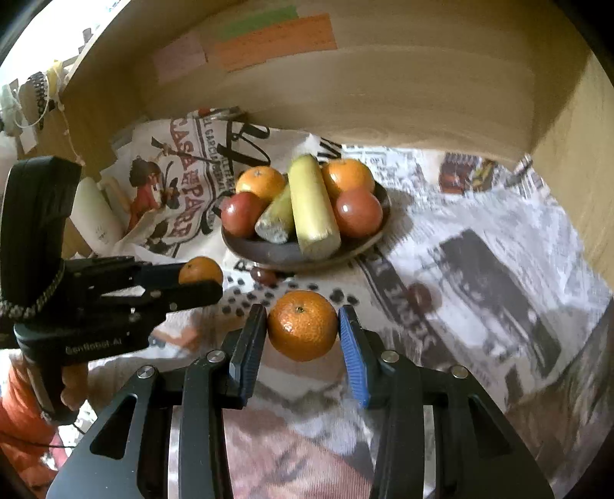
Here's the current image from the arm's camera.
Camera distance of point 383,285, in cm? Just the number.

19.5

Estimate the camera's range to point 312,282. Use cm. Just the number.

20.8

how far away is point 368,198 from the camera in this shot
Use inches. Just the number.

8.2

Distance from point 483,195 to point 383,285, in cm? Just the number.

23.8

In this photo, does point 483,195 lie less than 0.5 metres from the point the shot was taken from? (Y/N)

Y

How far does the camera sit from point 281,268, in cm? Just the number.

20.3

